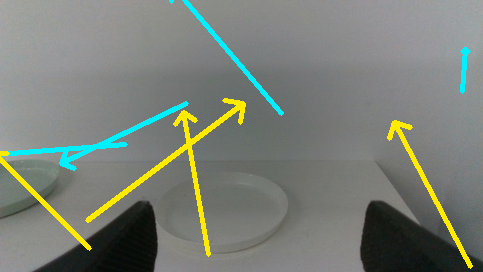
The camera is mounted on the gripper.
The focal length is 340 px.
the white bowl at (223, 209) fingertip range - 0.389 metres
